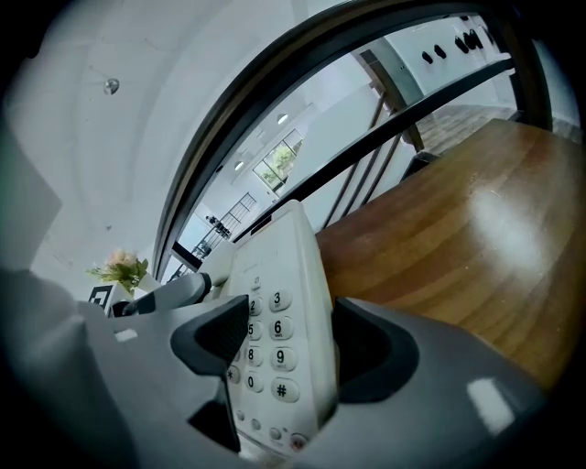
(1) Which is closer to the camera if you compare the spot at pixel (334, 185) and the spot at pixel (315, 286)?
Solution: spot at pixel (315, 286)
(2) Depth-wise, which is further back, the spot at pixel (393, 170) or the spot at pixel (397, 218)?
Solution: spot at pixel (393, 170)
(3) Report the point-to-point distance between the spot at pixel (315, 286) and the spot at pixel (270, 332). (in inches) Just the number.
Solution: 1.7
